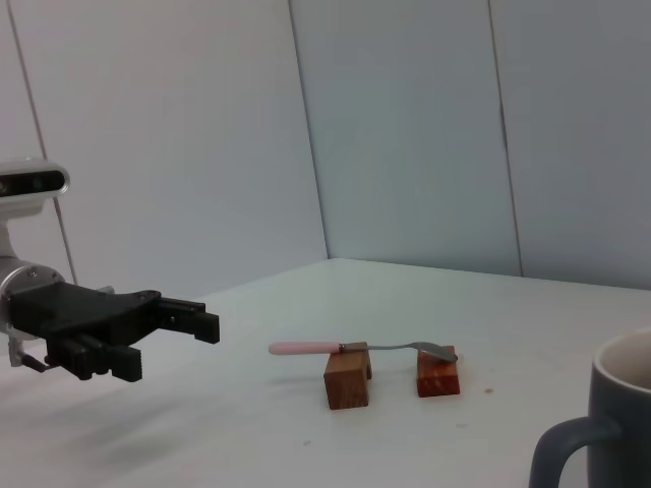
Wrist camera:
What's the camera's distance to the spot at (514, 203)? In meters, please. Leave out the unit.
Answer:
0.761
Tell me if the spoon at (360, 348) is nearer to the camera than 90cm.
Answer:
Yes.
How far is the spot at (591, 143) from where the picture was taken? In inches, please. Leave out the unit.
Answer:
26.2
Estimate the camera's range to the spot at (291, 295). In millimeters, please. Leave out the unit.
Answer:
865
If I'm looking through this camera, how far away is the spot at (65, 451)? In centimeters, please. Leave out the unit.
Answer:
47.8
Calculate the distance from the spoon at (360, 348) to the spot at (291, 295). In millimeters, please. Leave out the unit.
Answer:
373
